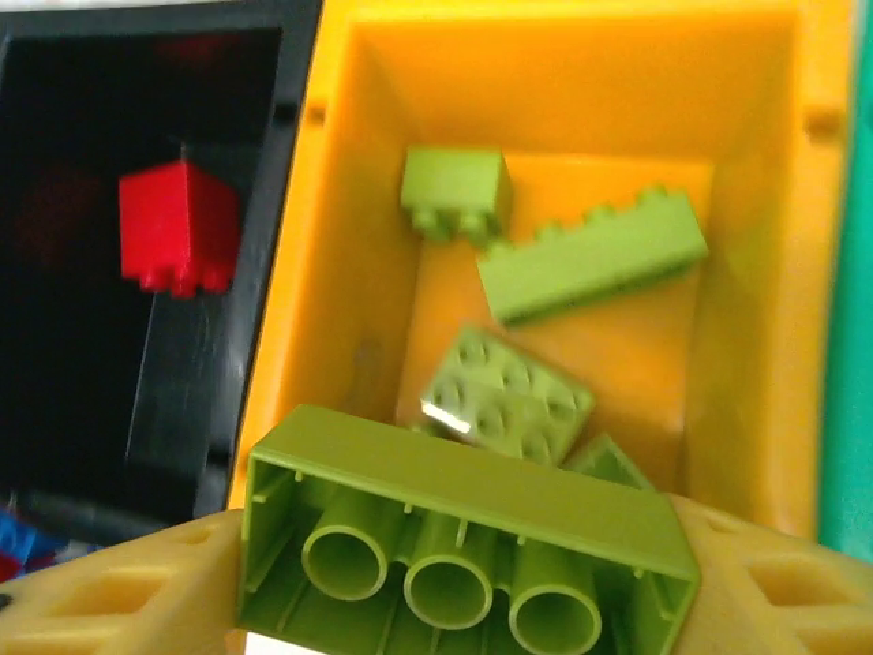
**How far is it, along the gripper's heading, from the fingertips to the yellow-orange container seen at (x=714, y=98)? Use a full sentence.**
In the pointing direction, the distance still to close between the jaws and the yellow-orange container seen at (x=714, y=98) is 8.2cm.

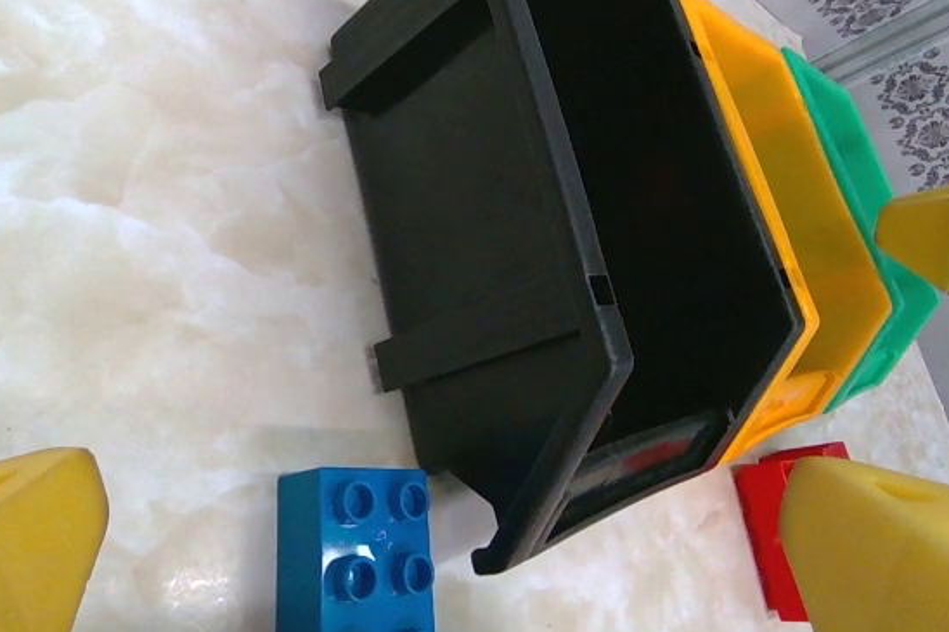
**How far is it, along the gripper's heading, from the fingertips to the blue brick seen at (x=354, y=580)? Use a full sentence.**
In the pointing direction, the distance still to close between the jaws and the blue brick seen at (x=354, y=580) is 3.2cm.

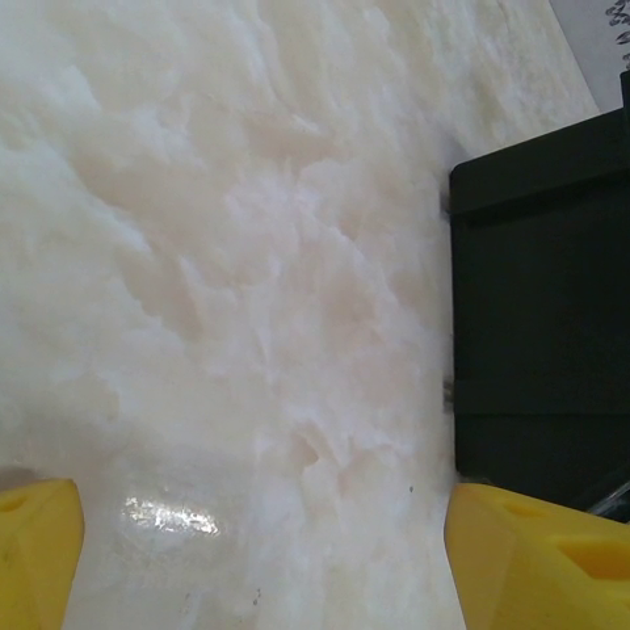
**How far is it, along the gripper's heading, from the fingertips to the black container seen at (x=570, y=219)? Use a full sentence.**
In the pointing direction, the distance still to close between the jaws and the black container seen at (x=570, y=219) is 13.1cm.

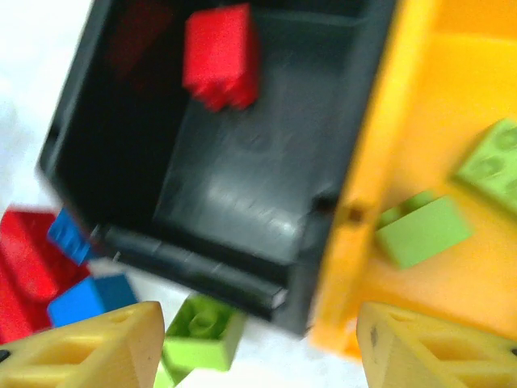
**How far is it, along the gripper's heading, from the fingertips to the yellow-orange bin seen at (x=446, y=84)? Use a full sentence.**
In the pointing direction, the distance still to close between the jaws and the yellow-orange bin seen at (x=446, y=84) is 10.4cm.

